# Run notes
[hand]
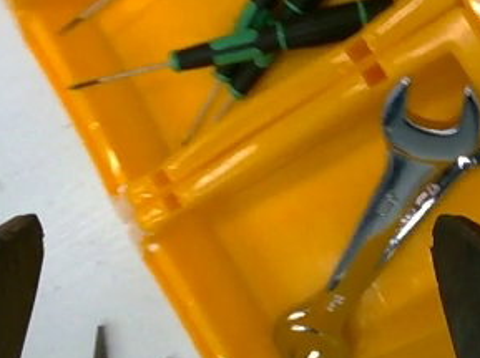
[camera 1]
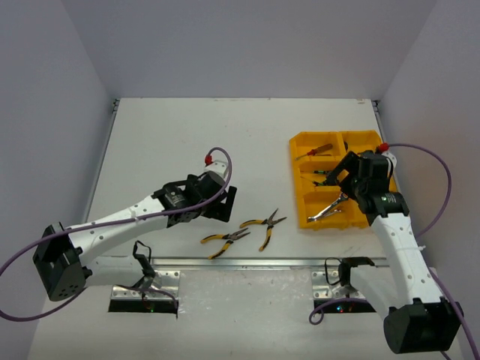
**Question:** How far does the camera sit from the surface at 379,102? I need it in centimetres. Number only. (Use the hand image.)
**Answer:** 22

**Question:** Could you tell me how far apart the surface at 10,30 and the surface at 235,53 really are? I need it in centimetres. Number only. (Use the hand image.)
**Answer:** 15

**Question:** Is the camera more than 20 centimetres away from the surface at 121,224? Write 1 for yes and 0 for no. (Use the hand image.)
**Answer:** 1

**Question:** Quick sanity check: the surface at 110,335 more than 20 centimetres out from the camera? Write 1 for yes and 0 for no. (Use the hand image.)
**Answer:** 1

